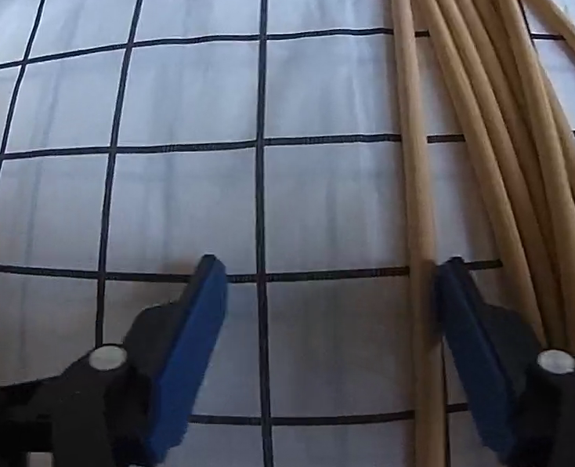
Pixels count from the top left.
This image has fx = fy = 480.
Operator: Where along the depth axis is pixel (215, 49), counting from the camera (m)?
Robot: 0.148
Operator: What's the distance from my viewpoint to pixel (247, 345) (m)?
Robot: 0.125
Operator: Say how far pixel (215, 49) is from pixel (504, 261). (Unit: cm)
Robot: 11.1
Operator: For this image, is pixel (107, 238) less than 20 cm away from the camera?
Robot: Yep.
